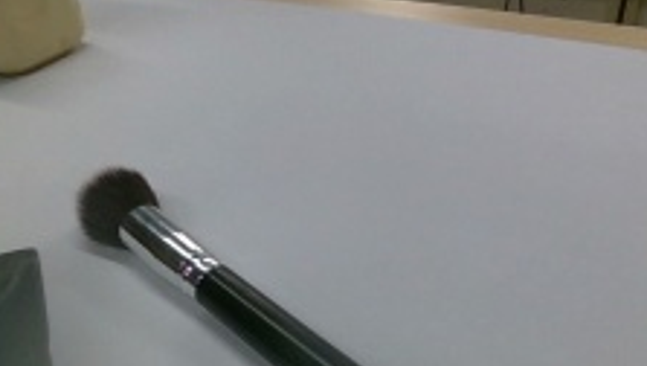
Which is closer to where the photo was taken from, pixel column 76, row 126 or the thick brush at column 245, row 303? Should be the thick brush at column 245, row 303.
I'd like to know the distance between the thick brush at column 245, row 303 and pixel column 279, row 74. 23cm
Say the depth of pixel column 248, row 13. 51cm.
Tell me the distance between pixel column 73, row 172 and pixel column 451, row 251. About 19cm.
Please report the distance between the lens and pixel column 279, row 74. It's roughly 41cm from the lens.
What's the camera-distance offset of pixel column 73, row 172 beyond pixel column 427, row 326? Just about 10cm.
